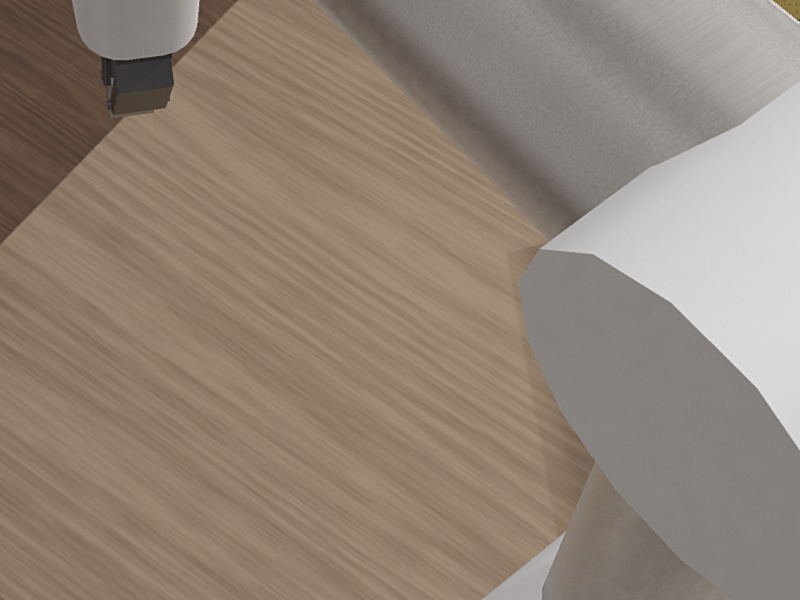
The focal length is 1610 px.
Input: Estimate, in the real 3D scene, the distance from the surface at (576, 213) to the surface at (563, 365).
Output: 34 mm
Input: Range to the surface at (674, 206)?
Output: 313 mm
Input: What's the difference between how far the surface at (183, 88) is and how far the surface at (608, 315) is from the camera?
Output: 692 mm
